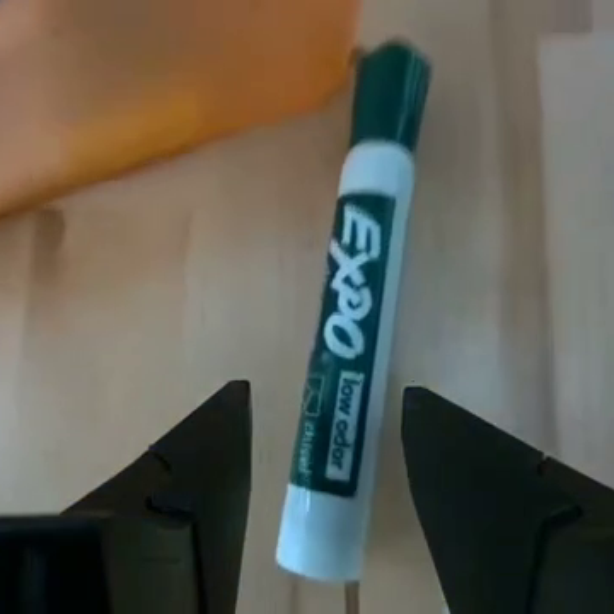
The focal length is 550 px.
The real width of the green cap seen at x=389, y=99 is roughly 1.7 cm.
